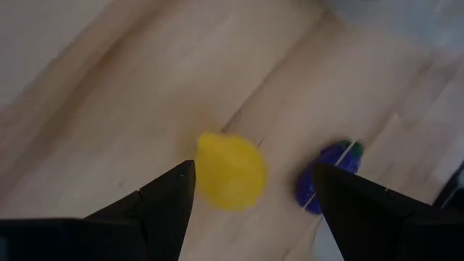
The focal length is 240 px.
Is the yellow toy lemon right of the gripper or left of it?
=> Left
